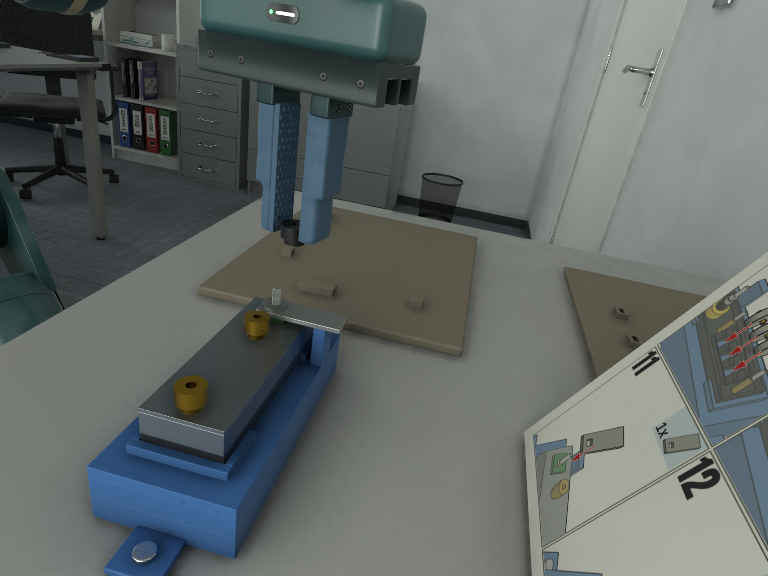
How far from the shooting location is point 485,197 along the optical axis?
3425 mm

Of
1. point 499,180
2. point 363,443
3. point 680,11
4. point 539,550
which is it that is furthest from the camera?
point 499,180

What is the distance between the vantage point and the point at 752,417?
0.630 ft

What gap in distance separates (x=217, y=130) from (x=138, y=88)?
718 mm

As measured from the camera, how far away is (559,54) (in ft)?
9.866

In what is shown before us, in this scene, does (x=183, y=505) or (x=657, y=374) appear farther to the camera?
(x=657, y=374)

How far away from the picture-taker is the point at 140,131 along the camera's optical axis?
3416mm

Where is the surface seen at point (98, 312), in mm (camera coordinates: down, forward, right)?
(18, 377, -209)

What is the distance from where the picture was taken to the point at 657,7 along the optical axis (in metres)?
1.538

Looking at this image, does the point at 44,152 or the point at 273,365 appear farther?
the point at 44,152

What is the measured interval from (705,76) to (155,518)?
1.244 m

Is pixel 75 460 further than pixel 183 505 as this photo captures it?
Yes

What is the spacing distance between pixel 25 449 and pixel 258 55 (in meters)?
0.229

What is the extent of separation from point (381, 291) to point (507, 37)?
3051 mm

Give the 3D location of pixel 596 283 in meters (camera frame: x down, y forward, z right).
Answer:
(-0.005, 0.557, 0.230)

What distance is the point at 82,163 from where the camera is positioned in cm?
330.3

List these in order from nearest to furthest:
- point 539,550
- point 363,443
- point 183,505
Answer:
1. point 183,505
2. point 539,550
3. point 363,443

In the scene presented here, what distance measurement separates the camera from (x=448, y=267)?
21.06 inches

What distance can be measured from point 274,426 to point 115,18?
12.579ft

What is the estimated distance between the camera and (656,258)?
3.585 feet

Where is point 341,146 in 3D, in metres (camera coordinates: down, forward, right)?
(-0.079, 0.287, -0.024)

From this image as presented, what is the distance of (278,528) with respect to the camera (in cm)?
23.8

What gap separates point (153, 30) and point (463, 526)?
397.7 cm
